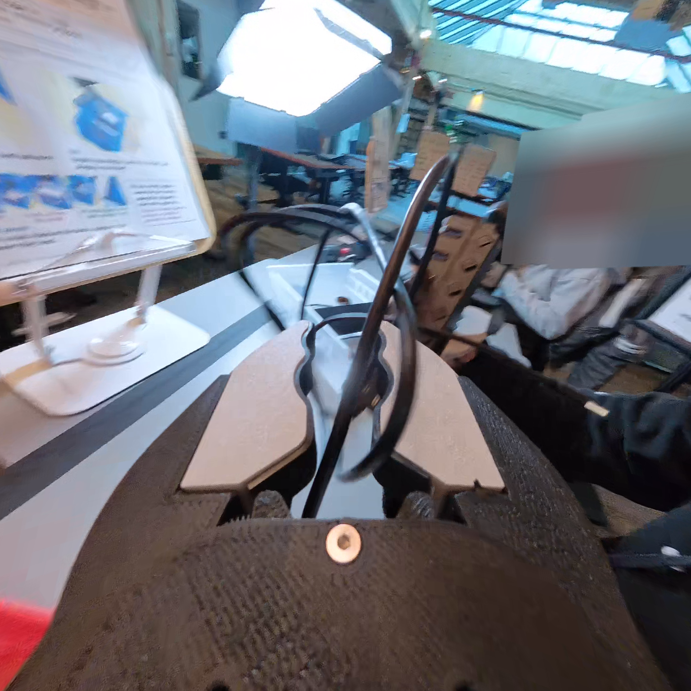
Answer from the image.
nearer of the spot at (290, 251) and the spot at (35, 674) = The spot at (35, 674).
depth reading for the spot at (563, 25) = 4.03 m.
depth of the spot at (368, 97) = 0.59 m.
the spot at (108, 400) distance from viewpoint = 0.38 m.
range to the spot at (529, 3) = 4.00 m.
the spot at (644, 46) z-depth = 3.15 m.
estimated 3D distance, the spot at (529, 3) to the spot at (35, 674) = 6.71 m.
